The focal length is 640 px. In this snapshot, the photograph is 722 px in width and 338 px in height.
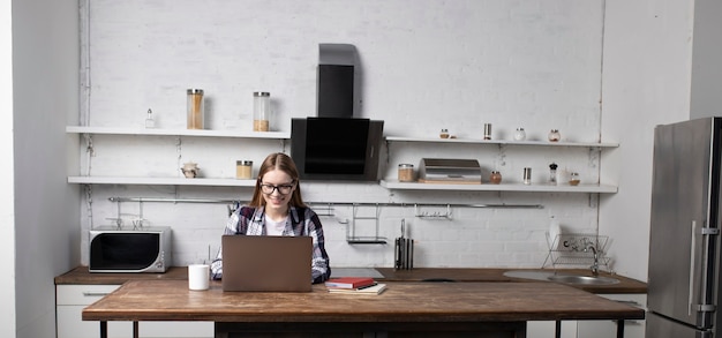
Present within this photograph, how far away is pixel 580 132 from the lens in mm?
4934

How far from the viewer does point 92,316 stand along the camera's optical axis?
8.02ft

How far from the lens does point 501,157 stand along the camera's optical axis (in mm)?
4891

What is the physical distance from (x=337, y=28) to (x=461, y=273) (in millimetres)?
1993

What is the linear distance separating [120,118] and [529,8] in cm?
312

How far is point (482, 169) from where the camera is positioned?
487cm

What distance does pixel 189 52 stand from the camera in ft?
15.0

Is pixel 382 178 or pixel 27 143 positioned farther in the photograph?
pixel 382 178

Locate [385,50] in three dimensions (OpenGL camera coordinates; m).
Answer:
(0.18, 0.88, -4.74)

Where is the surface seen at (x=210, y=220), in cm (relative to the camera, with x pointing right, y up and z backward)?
(-109, -38, -464)

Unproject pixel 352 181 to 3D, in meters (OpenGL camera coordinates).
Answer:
(-0.06, -0.09, -4.72)

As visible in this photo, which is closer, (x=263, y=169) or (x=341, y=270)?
(x=263, y=169)

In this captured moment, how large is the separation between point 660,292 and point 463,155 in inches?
65.9

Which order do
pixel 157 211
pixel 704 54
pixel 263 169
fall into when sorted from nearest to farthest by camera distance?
pixel 263 169 → pixel 704 54 → pixel 157 211

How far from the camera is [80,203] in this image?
14.9 ft

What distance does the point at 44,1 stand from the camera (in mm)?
3852

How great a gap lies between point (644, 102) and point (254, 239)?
2.97 meters

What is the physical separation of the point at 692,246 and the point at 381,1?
2651 millimetres

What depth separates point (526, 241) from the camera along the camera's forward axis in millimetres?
4918

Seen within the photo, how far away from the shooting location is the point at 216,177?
4.64m

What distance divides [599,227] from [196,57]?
3.29 meters

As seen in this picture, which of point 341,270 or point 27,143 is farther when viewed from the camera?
point 341,270

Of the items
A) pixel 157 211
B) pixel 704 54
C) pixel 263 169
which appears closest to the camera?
pixel 263 169
